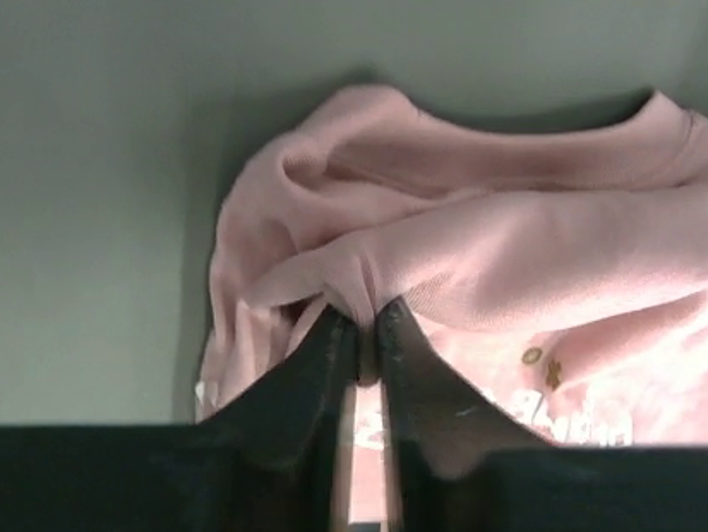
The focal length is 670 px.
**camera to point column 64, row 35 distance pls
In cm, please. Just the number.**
12.5

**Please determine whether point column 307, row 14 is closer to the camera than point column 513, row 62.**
Yes.

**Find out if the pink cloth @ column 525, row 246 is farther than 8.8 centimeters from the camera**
Yes.

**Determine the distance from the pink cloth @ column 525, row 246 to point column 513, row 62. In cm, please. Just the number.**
5.9

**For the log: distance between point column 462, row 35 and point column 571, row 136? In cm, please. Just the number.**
6.0

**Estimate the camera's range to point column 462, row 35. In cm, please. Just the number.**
17.8

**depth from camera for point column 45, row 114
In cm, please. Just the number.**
13.1

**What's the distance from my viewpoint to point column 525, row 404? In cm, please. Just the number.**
22.1

